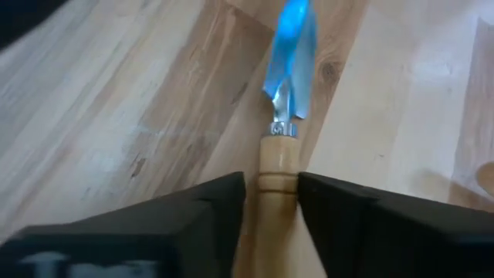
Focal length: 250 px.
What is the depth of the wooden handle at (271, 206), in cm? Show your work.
Physical span ≈ 1.4 cm
Opposite edges: (258, 206), (295, 208)
Apparent span = sqrt((295 - 258)^2 + (208 - 206)^2) = 37 px
Distance from the camera = focal length * physical span / apparent span = 250 * 1.4 / 37 = 9.5 cm
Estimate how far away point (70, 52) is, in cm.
9.3
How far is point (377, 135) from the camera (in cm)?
12.4
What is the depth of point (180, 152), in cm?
9.7
